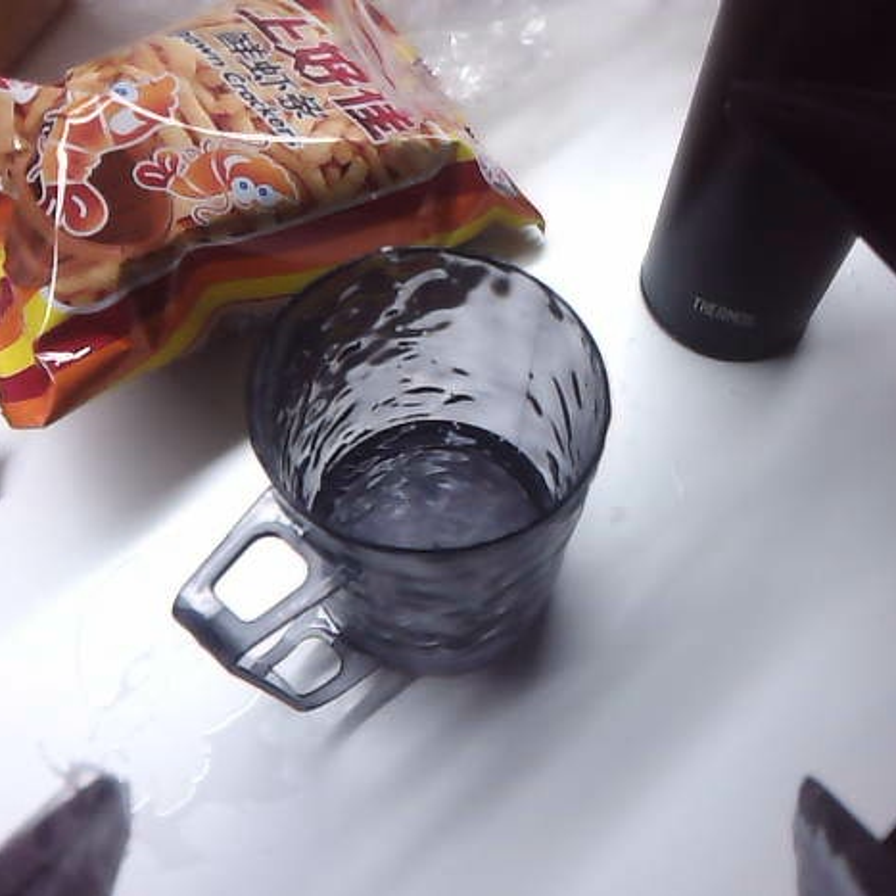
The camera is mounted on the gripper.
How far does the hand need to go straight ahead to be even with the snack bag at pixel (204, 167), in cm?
19.0 cm
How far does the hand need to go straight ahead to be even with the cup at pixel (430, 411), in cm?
16.1 cm
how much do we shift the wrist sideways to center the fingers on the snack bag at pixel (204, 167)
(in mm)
85 mm to the left
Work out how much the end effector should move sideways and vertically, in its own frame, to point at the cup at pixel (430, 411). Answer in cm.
2.2 cm to the left, 2.9 cm down
